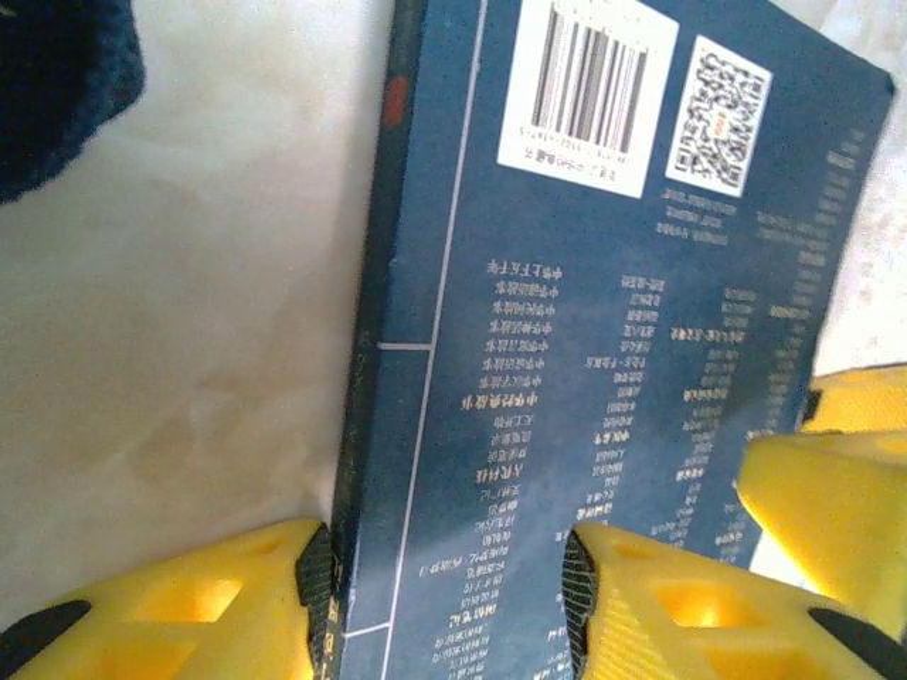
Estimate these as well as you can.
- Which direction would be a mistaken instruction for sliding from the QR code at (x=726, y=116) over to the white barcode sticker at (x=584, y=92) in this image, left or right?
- right
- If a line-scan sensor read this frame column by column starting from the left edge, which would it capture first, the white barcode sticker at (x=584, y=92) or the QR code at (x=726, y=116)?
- the white barcode sticker
